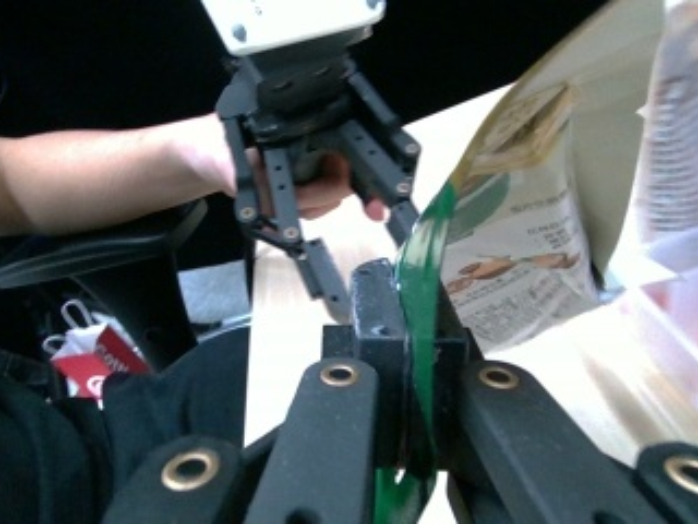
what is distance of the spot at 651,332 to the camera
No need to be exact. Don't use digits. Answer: Twenty-one centimetres.
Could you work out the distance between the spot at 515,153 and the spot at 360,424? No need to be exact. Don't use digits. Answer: Seven centimetres.
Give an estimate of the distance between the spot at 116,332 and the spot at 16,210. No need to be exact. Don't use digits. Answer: Eighty-four centimetres.
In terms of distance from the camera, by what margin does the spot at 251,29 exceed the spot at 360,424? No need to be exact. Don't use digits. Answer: Thirteen centimetres.
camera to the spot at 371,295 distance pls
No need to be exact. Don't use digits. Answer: Nine centimetres.
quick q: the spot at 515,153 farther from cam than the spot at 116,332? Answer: No.
